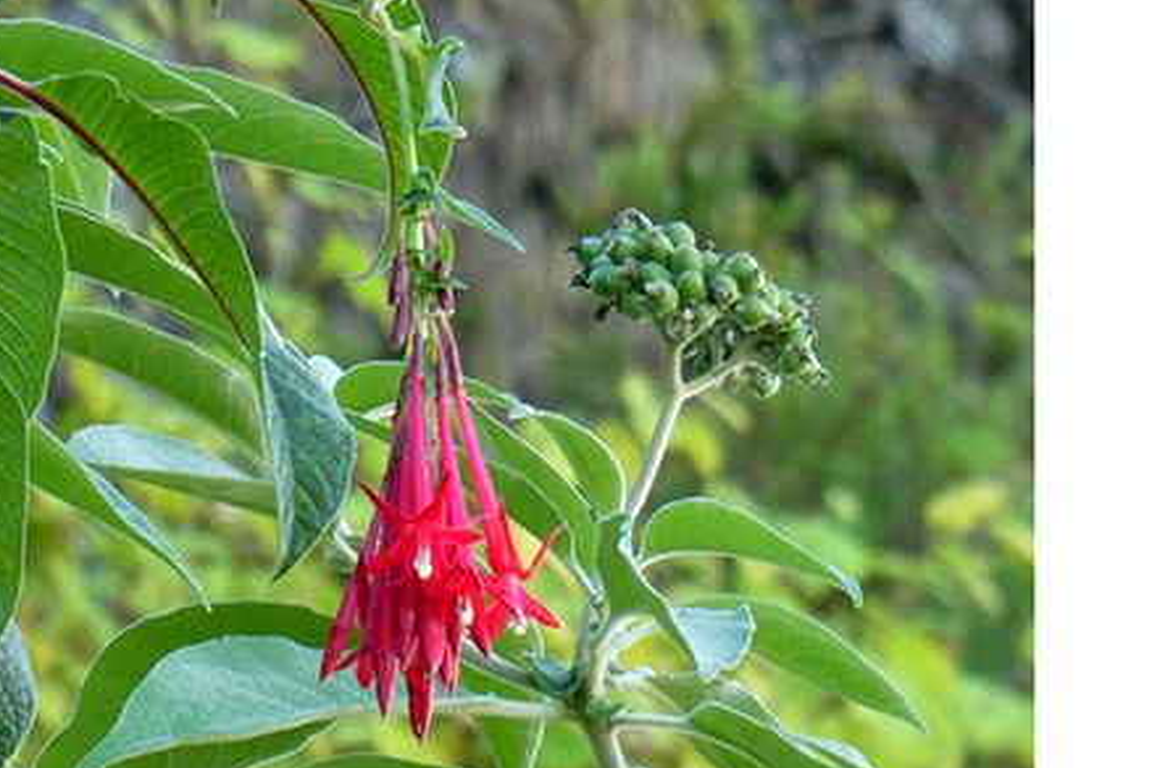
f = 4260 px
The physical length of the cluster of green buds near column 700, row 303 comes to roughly 0.06 m.
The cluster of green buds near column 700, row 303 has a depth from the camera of 0.93 m.
